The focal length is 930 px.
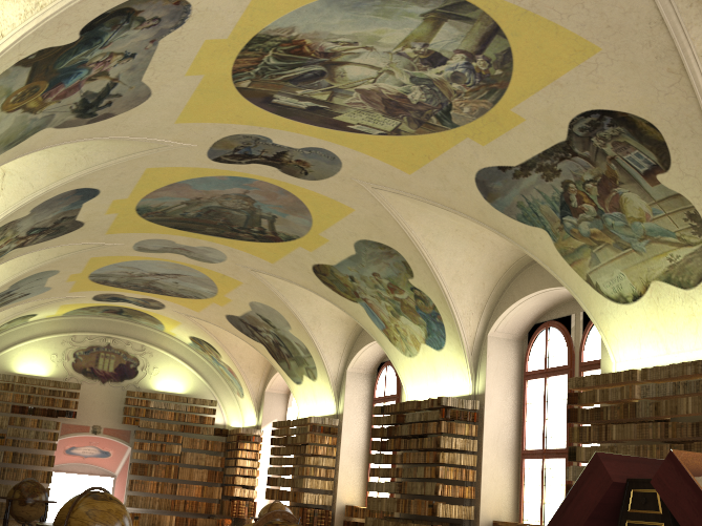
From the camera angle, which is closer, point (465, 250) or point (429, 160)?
point (429, 160)

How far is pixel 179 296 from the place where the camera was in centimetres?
2936

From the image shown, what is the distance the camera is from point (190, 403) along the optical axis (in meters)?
34.4

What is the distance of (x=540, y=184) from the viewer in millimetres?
14861

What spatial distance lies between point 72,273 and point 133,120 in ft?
42.1

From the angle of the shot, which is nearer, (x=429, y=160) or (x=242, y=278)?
(x=429, y=160)

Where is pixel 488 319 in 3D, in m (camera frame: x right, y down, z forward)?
(2.94, 1.21, 20.06)

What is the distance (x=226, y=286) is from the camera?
26672mm

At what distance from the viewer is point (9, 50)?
9.38 meters

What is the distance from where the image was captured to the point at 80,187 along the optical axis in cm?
1714

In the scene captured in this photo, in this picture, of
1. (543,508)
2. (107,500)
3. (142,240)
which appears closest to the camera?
(107,500)

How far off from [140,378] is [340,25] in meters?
24.9

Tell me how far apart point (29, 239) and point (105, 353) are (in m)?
15.2

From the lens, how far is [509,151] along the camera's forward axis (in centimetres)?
1452

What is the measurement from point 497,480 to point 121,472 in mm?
19946

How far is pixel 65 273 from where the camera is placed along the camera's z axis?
25.7 m

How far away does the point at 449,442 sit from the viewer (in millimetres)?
19125

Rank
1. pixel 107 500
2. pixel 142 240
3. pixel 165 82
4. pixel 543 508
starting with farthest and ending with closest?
pixel 142 240 > pixel 543 508 > pixel 165 82 > pixel 107 500

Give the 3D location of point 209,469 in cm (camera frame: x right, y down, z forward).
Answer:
(-535, 780, 3487)

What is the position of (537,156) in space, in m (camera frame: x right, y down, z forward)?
(2.84, -1.61, 14.30)

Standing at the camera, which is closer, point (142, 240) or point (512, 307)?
point (512, 307)

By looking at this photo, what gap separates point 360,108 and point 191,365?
74.3 ft

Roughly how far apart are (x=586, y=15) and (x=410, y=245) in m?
8.35
